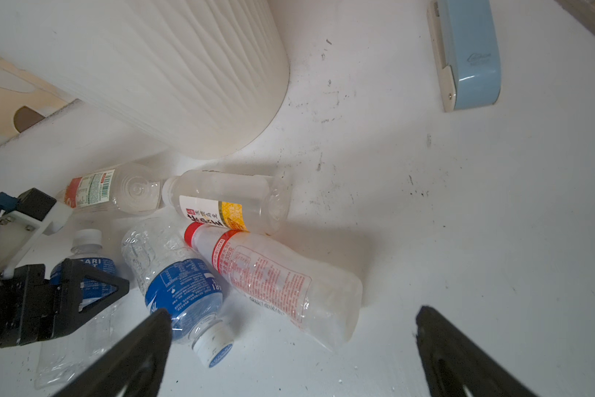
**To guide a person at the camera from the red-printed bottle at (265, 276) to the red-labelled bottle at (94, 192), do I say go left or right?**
left

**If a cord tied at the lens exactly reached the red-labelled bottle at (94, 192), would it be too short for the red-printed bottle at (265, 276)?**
no

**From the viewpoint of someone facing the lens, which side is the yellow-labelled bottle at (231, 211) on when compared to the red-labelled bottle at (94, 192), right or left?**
left

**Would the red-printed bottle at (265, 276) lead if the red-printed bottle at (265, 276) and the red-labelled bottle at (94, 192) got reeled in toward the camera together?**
yes

